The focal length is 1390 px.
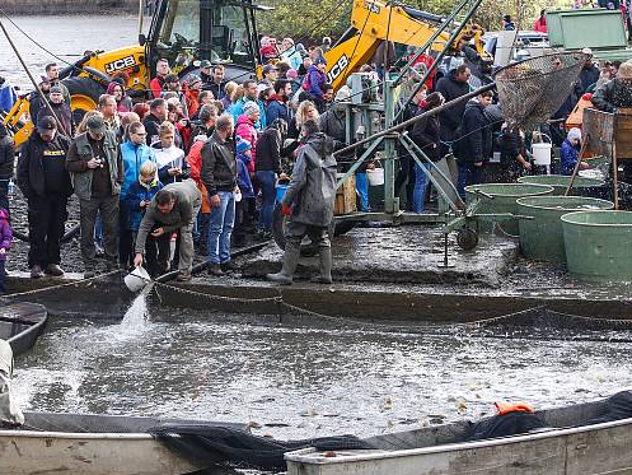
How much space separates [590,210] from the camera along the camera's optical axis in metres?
15.6

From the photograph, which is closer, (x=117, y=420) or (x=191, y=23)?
(x=117, y=420)

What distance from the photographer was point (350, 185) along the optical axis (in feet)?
53.5

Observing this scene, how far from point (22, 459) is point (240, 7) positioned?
1569cm

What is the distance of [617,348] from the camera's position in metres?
13.9

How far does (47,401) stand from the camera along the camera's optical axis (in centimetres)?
1222

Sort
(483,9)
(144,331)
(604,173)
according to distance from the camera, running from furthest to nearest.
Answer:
1. (483,9)
2. (604,173)
3. (144,331)

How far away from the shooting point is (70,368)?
13.3 meters

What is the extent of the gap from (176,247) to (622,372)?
553cm

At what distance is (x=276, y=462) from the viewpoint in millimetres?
10489

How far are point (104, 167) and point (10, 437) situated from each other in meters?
5.51

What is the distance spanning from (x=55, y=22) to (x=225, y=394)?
51.9 m

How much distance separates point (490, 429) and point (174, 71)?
14972 millimetres

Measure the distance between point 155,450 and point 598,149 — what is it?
9127mm

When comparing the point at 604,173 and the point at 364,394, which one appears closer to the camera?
the point at 364,394

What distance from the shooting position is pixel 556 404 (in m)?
12.1

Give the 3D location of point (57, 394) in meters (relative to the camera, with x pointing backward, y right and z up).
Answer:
(-12.45, -2.32, -1.40)

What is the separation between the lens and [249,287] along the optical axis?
1504cm

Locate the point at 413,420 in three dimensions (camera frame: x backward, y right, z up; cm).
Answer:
(-1169, 82, -153)

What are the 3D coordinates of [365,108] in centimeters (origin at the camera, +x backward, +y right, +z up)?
(-1746, 62, 161)

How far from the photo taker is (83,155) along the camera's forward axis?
601 inches

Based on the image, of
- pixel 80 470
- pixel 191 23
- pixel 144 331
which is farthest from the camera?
pixel 191 23

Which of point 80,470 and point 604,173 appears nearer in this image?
point 80,470
